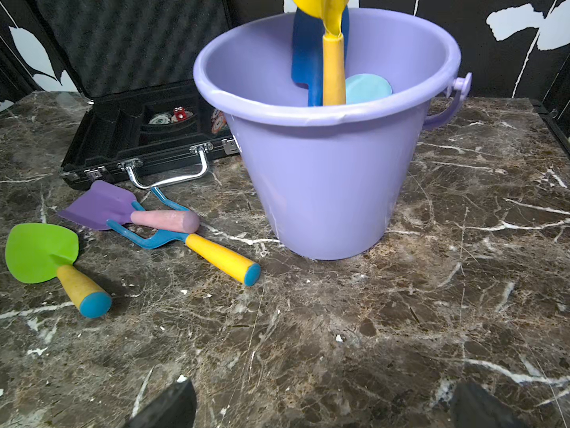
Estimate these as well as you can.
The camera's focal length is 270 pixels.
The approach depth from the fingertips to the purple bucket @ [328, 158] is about 13 cm.
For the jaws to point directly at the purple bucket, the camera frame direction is up.
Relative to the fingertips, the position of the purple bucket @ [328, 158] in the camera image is higher.
